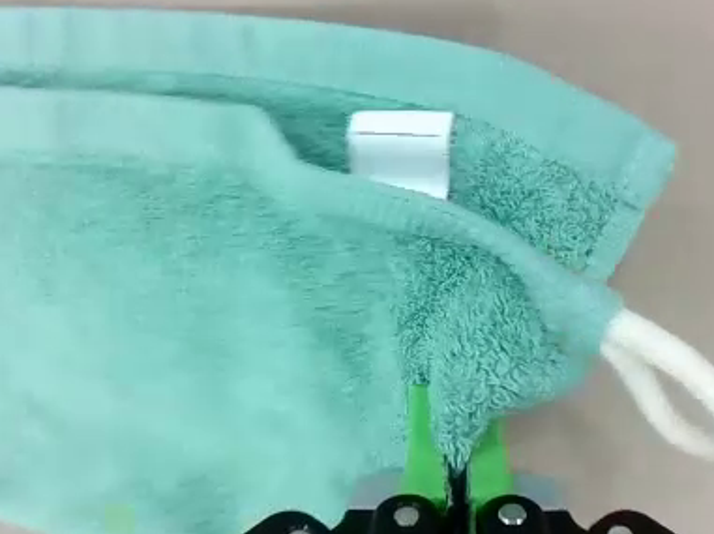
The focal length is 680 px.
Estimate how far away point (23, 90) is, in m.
0.163
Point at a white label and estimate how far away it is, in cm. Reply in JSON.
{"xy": [398, 152], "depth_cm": 15.9}
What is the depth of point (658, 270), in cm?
20.9
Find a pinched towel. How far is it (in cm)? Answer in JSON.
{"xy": [115, 272], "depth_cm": 17.4}
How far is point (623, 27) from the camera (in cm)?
18.7
